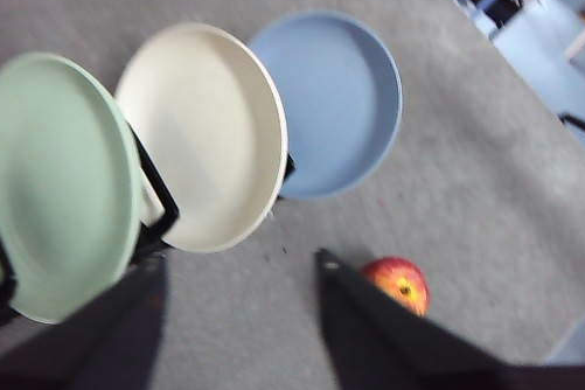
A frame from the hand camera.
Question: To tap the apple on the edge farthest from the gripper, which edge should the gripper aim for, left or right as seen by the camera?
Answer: Right.

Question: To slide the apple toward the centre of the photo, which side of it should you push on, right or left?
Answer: Right.

